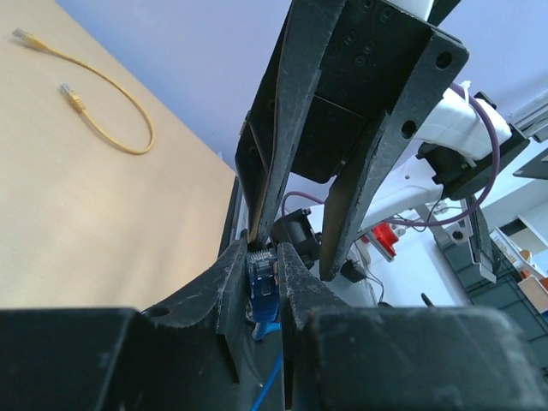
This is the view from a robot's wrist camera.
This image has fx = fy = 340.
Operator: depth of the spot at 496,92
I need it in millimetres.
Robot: 695 millimetres
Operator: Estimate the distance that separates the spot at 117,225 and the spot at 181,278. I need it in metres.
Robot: 0.108 metres
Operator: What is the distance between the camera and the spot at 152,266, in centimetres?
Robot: 42.2 centimetres
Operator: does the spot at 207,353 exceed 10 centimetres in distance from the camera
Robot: no
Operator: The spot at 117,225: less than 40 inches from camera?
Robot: yes
